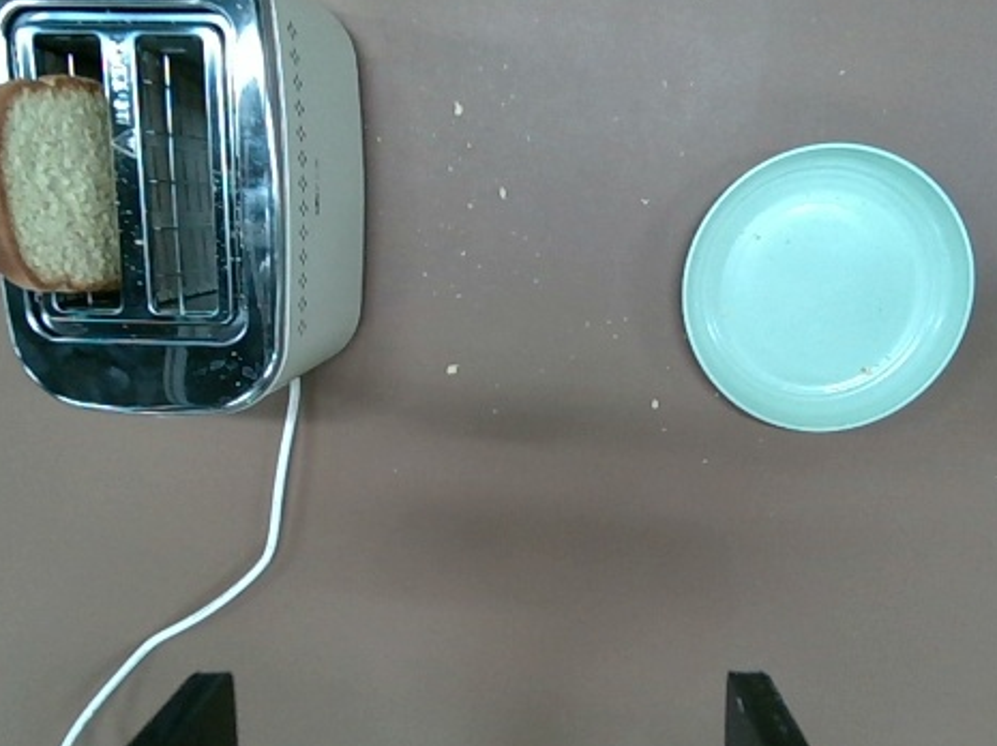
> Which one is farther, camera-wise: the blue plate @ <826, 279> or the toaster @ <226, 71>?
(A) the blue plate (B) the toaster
(A) the blue plate
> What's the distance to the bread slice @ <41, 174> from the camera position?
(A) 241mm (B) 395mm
(B) 395mm
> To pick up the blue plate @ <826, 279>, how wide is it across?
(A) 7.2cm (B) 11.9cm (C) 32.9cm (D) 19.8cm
(D) 19.8cm
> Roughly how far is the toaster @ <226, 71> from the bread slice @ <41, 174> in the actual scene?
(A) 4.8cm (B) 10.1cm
(B) 10.1cm
